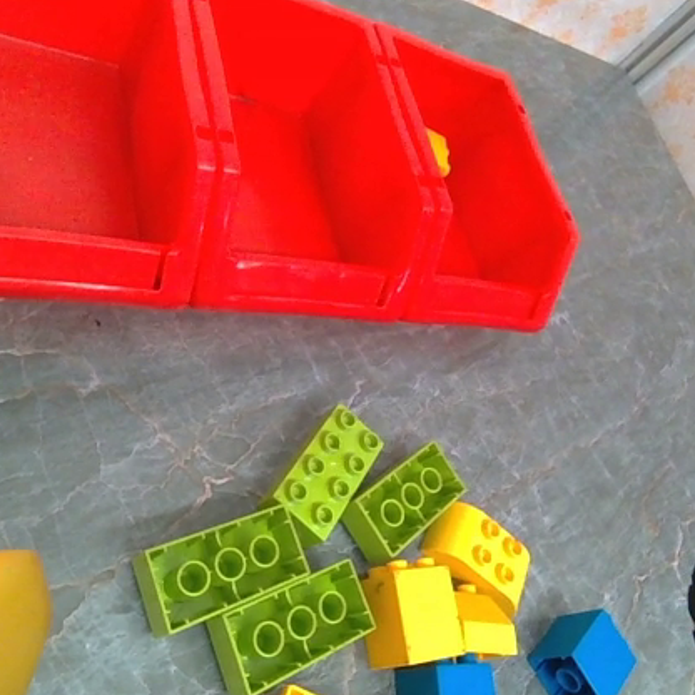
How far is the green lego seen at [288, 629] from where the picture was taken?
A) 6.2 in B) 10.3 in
B

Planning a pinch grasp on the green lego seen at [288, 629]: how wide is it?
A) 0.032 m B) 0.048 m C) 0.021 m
A

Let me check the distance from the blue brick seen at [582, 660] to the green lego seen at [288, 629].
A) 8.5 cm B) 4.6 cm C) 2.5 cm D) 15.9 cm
D

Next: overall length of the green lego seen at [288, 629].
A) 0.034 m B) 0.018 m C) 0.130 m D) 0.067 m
D

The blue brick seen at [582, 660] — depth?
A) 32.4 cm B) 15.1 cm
A

